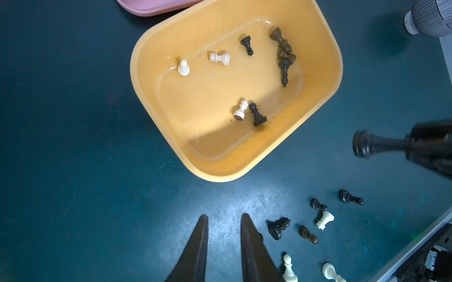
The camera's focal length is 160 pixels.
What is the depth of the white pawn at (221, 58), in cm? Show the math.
True size ≈ 2.8 cm
Edges: (209, 58), (229, 59)
Apparent size = √((229 − 209)² + (59 − 58)²) = 20 px
Distance = focal length × true size ÷ apparent size = 160 × 2.8 ÷ 20 = 22.4 cm
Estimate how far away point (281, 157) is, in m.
0.253
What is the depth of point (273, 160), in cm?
24.9
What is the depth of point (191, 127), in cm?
21.5
